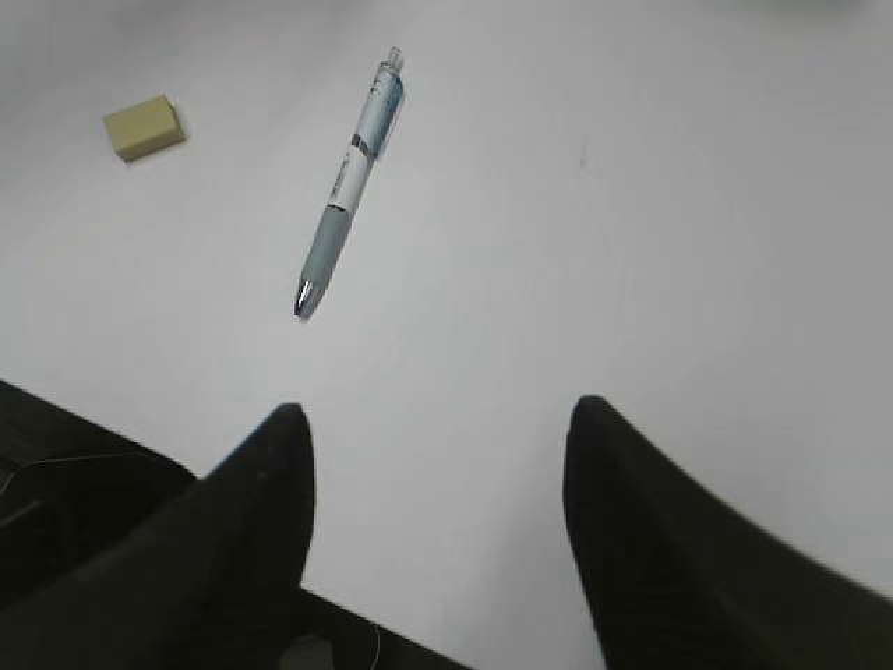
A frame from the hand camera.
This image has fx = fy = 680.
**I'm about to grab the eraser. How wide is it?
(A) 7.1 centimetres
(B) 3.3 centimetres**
(B) 3.3 centimetres

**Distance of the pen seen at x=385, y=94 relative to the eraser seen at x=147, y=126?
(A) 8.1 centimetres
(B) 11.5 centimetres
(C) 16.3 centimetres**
(B) 11.5 centimetres

